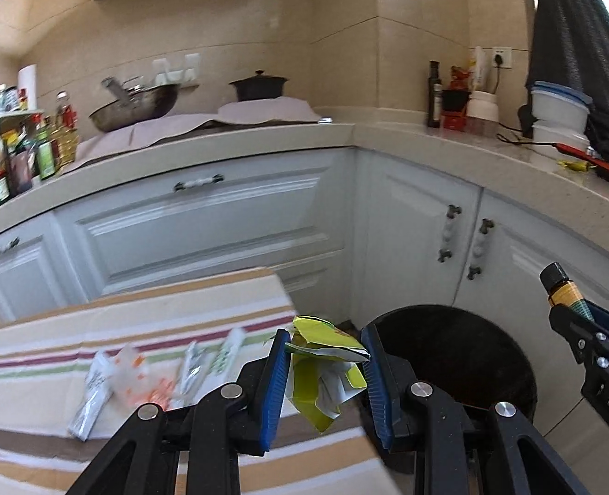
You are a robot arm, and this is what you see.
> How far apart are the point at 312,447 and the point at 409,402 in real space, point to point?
15.8 centimetres
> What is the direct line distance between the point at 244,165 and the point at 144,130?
29.5 centimetres
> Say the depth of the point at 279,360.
9.5 centimetres
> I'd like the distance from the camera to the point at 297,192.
72.8 centimetres
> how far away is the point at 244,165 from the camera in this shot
63.9 centimetres
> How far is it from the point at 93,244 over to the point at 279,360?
70.1 centimetres
